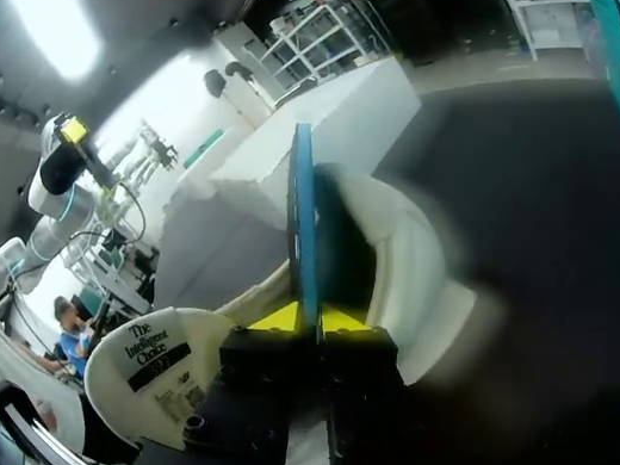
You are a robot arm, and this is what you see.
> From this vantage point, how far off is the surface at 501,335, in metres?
0.11 m
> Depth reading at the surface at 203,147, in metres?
1.54 m
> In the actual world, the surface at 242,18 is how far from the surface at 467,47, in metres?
4.19 m
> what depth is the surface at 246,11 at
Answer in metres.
3.31 m
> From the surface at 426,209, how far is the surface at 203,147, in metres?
1.66 m
